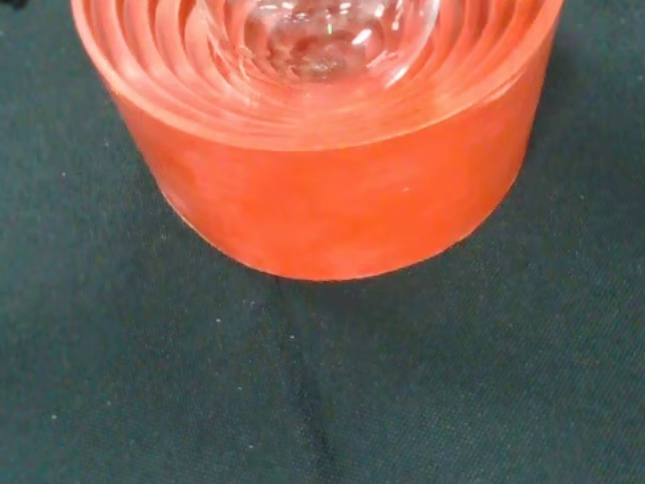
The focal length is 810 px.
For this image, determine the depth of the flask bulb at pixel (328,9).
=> The flask bulb at pixel (328,9) has a depth from the camera of 15 centimeters.
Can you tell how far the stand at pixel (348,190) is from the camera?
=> The depth at the stand at pixel (348,190) is 14 centimeters.
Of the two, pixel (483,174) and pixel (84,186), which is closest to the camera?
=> When pixel (483,174) and pixel (84,186) are compared by distance to the camera, the closer is pixel (483,174).
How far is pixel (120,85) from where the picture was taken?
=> The distance between the lens and pixel (120,85) is 14 centimeters.
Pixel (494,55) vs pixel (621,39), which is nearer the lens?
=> Pixel (494,55) and pixel (621,39) differ in depth, and the closer of them is pixel (494,55).
